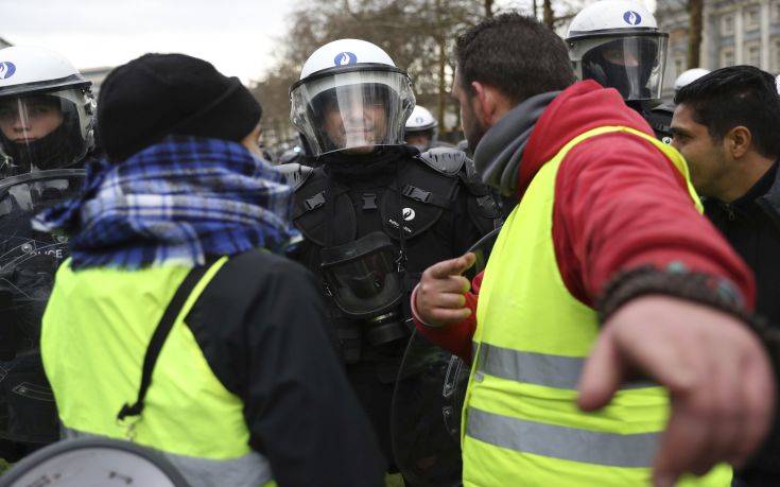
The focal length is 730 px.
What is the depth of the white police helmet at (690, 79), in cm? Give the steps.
Endpoints: (674, 89), (708, 69)
Actual size ≈ 40.1 cm
Size in pixels = √((708 - 674)² + (89 - 69)²) = 39 px
Distance from the camera = focal length · actual size / size in pixels = 730 · 40.1 / 39 = 750.6 cm
